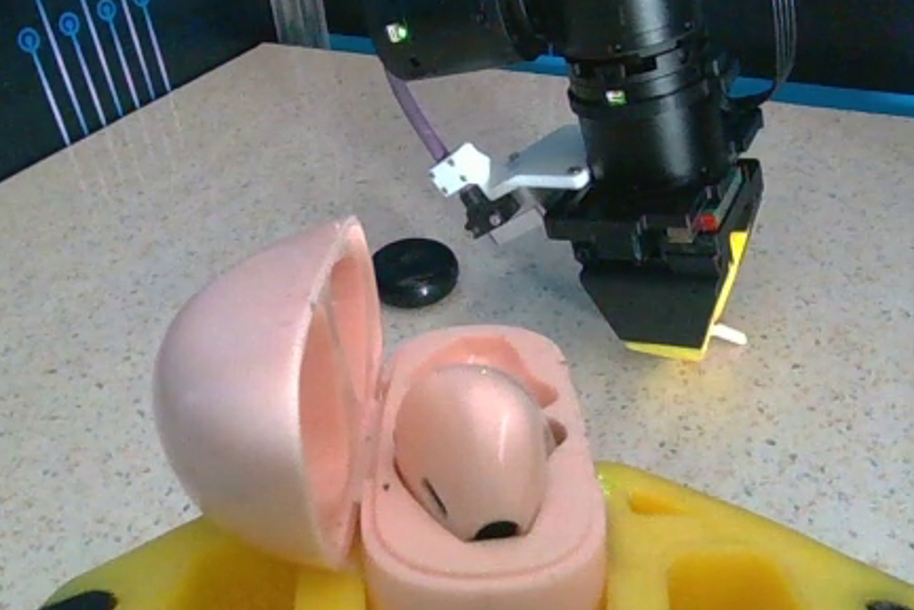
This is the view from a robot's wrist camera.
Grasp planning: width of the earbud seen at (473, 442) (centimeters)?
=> 1.3 centimeters.
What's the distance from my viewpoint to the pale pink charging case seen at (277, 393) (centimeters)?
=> 5.8 centimeters.
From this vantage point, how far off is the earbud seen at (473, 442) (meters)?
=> 0.064 meters.
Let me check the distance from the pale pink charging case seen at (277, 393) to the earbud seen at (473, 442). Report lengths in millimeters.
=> 16 millimeters.
